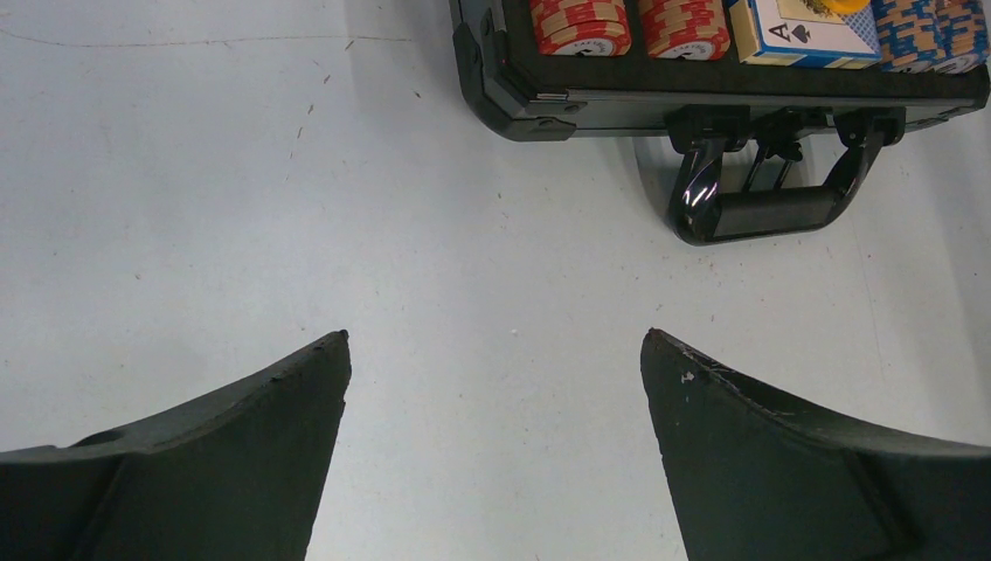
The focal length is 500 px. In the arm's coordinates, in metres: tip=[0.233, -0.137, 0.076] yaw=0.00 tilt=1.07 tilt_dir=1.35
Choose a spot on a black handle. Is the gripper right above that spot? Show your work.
Black handle: pixel (716, 216)
Going straight down, the gripper lands at: (435, 349)
Offset right in the picture ≈ 0.138 m
Offset up in the picture ≈ 0.066 m
Picture right, in the arm's axes = (cos(yaw), sin(yaw)) = (cos(0.00), sin(0.00)) = (1.000, 0.000)
Picture up, in the arm's axes = (-sin(yaw), cos(yaw)) = (0.000, 1.000)
Move = offset right * picture right + offset up * picture up = 0.138 * (1.000, 0.000) + 0.066 * (0.000, 1.000) = (0.138, 0.066) m
Target = tip + move = (0.233, -0.137) + (0.138, 0.066) = (0.371, -0.071) m
Length of the move = sqrt(0.138^2 + 0.066^2) = 0.153 m
Lined up (within 0.02 m)? 0.153 >= 0.02, so no
